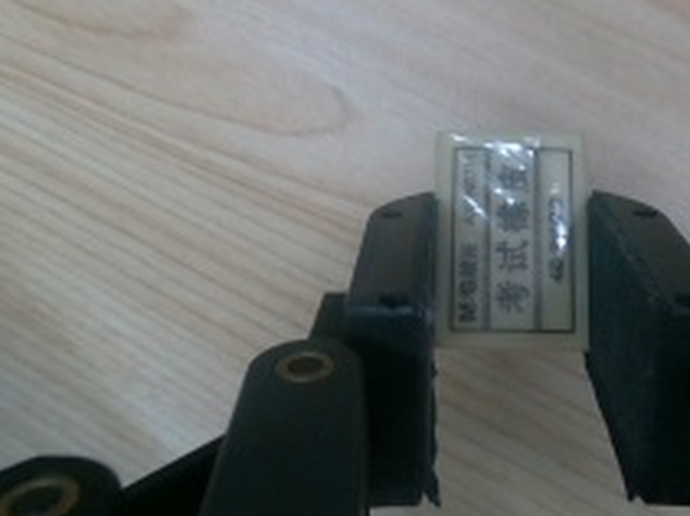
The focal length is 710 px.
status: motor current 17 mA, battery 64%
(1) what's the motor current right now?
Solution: 17 mA
(2) For this image, is the camera closer to the small eraser @ 508,243 or not, when compared with point 325,256?
Solution: Yes.
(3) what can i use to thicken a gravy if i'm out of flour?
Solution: cornstarch mixed with cold water
(4) Point 83,373 is how far from the camera?
Solution: The estimated depth of point 83,373 from the camera is 14.1 cm.
(5) From the small eraser @ 508,243, how far is point 501,488?
Solution: Point 501,488 lies at a distance from the small eraser @ 508,243 of about 4.9 cm.
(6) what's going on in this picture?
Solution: Two black gripper jaws are on either side of a small pale block with a printed label, with a light wood-grain surface behind it.
(7) camera to point 207,419 distance pls
Solution: The distance from the camera to point 207,419 is 13.6 cm.
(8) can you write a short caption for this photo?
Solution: A black gripper holds a small off-white block with chinese writing over a wood-grain surface.
